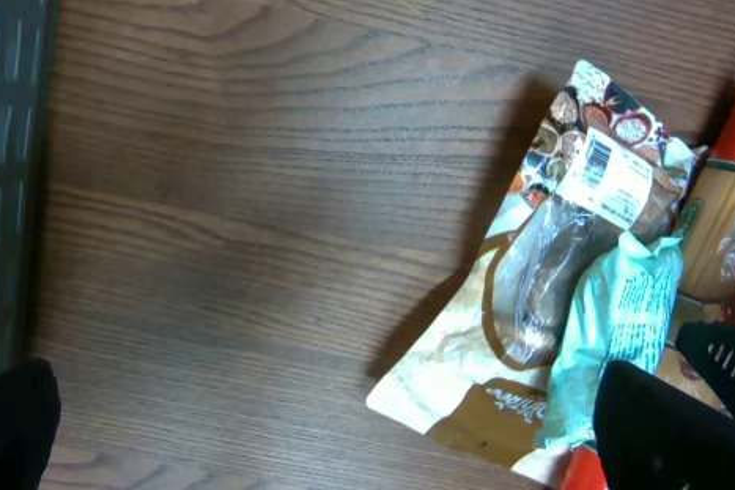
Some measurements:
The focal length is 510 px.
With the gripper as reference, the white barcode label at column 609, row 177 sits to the right.
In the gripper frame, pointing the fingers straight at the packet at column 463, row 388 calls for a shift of 8.3 centimeters to the right and 15.1 centimeters down.
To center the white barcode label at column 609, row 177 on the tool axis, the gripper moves 15.7 centimeters to the right and 3.4 centimeters down.
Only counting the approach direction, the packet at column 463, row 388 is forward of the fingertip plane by 14.8 centimeters.
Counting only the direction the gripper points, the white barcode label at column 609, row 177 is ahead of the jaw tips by 18.4 centimeters.
